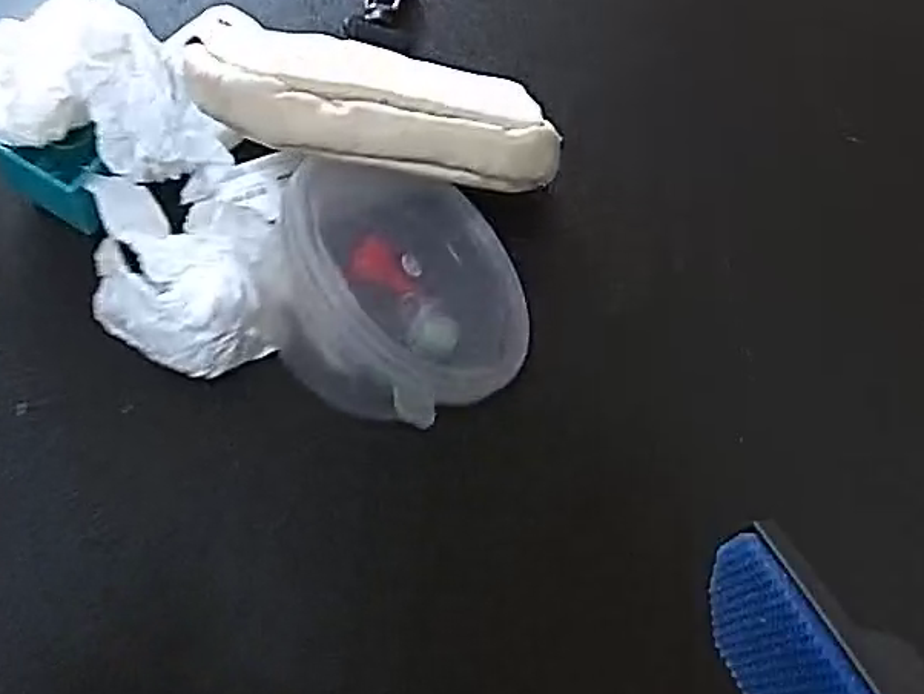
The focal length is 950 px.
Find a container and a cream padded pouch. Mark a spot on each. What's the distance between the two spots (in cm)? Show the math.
Container: pixel (396, 304), depth ≈ 19.7 cm
Cream padded pouch: pixel (293, 89), depth ≈ 18.6 cm
Gap across the image ≈ 4.8 cm
Depth gap = 19.7 - 18.6 = 1.1 cm
Distance = √(gap across the image² + depth gap²) = √(4.8² + 1.1²) = 4.9 cm
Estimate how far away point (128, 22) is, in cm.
21.1
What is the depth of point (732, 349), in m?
0.211
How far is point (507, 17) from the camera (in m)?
0.272
